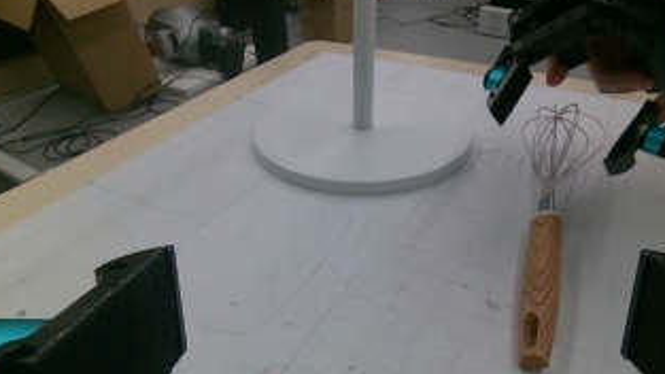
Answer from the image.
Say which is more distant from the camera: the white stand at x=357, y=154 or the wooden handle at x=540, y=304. Farther: the white stand
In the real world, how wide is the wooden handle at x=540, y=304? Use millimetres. Approximately 20 millimetres.
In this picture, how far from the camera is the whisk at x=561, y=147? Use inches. That's 17 inches.
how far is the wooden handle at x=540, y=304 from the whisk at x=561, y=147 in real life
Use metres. Around 0.24 metres, point to point.
